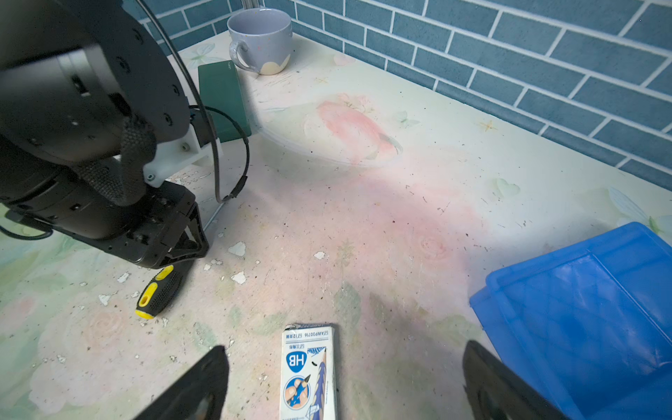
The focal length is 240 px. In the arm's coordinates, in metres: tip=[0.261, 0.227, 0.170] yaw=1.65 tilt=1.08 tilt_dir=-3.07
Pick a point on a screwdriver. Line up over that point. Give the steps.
Screwdriver: pixel (162, 289)
Spot straight below the gripper: (336, 376)
Error right in the picture ≈ -0.181 m
Error up in the picture ≈ 0.069 m
Picture right, in the arm's axes = (cos(yaw), sin(yaw)) = (cos(1.65), sin(1.65)) = (-0.079, 0.997)
Picture up, in the arm's axes = (-sin(yaw), cos(yaw)) = (-0.997, -0.079)
Move = error right × picture right + error up × picture up = -0.181 × (-0.079, 0.997) + 0.069 × (-0.997, -0.079) = (-0.054, -0.186) m
Target = tip + move = (0.261, 0.227) + (-0.054, -0.186) = (0.207, 0.041) m
Length of the move = √((-0.054)² + (-0.186)²) = 0.194 m
Lined up before moving (within 0.02 m)? 0.194 ≥ 0.02, so no
